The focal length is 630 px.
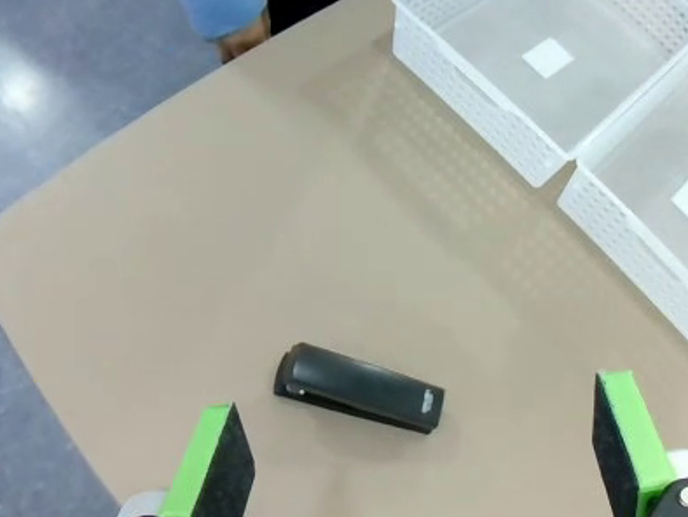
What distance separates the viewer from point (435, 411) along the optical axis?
16.99 inches

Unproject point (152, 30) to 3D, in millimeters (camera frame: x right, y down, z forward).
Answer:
(-560, -653, 1701)

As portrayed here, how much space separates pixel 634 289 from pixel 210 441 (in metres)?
0.49

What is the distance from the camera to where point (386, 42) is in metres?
0.59

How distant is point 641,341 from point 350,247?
0.26 m

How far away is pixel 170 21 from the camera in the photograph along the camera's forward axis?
1.72 m

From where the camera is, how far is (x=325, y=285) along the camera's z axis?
0.49 metres

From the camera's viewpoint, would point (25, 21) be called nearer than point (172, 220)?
No

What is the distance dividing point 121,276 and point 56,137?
1.26 meters

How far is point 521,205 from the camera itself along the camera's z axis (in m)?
0.54

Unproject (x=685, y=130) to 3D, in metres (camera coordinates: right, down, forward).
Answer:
(0.362, -0.133, 0.596)

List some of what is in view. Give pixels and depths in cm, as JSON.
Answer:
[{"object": "stapler", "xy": [358, 386], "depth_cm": 41.8}]

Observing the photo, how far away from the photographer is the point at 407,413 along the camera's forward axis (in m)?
0.42

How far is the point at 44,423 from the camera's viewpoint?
126.2cm

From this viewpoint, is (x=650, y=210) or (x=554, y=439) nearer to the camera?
(x=554, y=439)

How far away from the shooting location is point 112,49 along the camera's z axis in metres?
1.66

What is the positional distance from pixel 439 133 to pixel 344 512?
333 millimetres

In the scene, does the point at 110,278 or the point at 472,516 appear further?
the point at 110,278
